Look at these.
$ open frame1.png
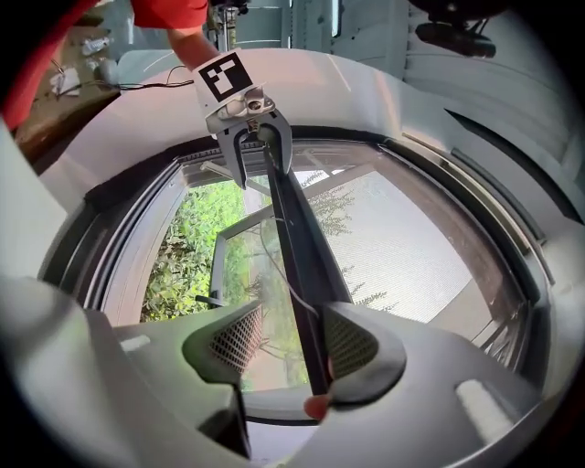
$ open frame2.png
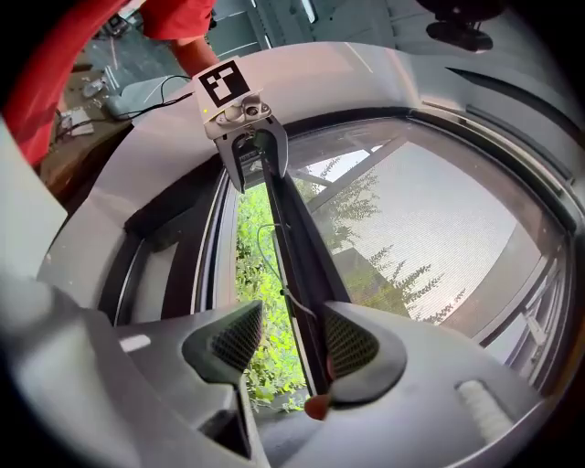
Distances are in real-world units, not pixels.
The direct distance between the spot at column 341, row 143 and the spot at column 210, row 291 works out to 56 cm.
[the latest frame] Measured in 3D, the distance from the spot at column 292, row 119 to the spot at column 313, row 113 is 7 cm.
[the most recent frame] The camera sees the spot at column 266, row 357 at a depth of 37 cm.
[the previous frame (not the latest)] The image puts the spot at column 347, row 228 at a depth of 41 cm.
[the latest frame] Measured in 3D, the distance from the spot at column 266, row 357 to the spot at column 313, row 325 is 45 cm.
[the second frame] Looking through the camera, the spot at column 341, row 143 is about 43 cm away.
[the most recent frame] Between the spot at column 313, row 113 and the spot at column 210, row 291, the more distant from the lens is the spot at column 313, row 113.
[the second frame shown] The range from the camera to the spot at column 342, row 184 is 54 cm.
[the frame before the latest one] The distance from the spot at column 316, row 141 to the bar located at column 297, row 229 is 39 cm.
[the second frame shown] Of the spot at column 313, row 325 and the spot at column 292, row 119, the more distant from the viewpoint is the spot at column 292, row 119.
